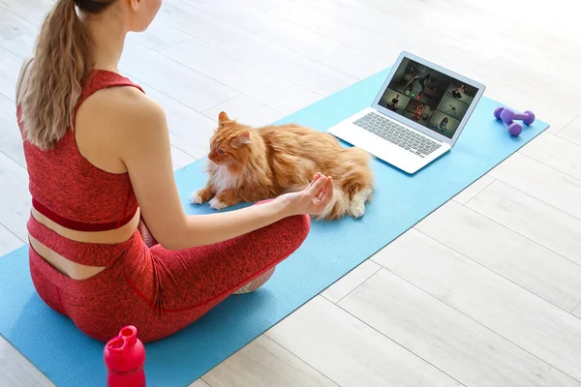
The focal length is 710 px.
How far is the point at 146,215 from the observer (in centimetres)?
140

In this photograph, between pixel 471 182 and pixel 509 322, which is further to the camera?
pixel 471 182

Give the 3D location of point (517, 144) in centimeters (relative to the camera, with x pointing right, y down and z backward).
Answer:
(85, -18, -264)

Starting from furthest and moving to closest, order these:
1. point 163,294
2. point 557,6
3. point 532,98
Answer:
point 557,6 > point 532,98 > point 163,294

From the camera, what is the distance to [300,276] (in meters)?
1.96

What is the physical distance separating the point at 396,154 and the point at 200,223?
1.17 m

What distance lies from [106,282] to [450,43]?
2.37 metres

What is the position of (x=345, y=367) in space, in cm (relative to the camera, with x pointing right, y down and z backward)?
(13, 42, -171)

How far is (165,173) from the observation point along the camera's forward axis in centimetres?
136

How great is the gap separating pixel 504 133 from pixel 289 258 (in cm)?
114

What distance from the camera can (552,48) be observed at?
3400 mm

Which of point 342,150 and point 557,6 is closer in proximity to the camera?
point 342,150

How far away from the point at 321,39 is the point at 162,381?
2083 millimetres

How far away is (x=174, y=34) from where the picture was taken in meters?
3.20

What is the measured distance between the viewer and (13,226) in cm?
205

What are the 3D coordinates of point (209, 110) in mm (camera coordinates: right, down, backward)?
(-307, -314, -2686)

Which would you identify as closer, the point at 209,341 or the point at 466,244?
the point at 209,341

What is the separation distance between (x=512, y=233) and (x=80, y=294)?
52.8 inches

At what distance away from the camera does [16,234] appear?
202 centimetres

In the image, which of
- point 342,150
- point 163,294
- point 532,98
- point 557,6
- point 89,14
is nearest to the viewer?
point 89,14

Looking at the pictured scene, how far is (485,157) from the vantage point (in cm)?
255

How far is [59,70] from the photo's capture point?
1.26 m

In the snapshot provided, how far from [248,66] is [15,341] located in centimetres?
167
